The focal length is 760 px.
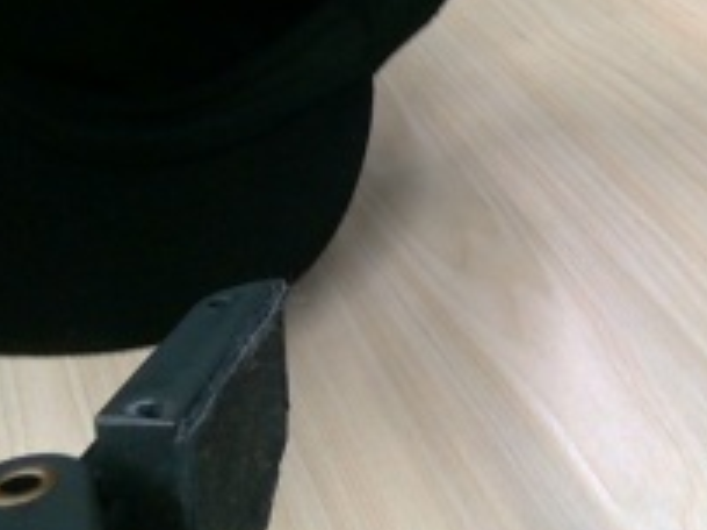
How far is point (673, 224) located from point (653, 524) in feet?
0.43

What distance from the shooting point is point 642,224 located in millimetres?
305

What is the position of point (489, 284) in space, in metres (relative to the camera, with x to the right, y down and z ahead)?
(0.055, 0.008, 0.300)

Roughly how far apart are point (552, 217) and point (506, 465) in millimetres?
116

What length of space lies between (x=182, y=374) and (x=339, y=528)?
7.21 inches

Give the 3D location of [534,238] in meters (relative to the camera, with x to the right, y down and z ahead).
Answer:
(0.076, -0.011, 0.311)

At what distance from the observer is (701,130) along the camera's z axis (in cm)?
33.5

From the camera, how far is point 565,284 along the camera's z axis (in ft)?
0.96

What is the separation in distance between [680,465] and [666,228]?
4.19 inches

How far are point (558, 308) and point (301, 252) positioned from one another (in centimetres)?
10.0

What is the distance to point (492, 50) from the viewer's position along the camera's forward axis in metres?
0.40

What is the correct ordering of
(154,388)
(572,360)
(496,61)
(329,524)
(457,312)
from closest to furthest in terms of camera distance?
1. (154,388)
2. (329,524)
3. (572,360)
4. (457,312)
5. (496,61)

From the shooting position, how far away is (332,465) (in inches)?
10.28

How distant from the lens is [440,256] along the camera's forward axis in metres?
0.31

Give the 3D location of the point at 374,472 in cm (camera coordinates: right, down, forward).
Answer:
(0.8, 7.0, 25.6)

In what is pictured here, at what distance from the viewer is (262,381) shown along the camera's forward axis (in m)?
0.09

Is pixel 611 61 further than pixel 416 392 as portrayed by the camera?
Yes

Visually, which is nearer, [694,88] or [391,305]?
[391,305]

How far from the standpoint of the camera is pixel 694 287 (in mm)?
281

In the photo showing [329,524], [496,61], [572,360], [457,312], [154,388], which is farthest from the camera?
[496,61]

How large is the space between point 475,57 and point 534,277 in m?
0.15

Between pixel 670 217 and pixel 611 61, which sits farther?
pixel 611 61

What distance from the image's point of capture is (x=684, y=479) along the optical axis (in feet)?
0.77
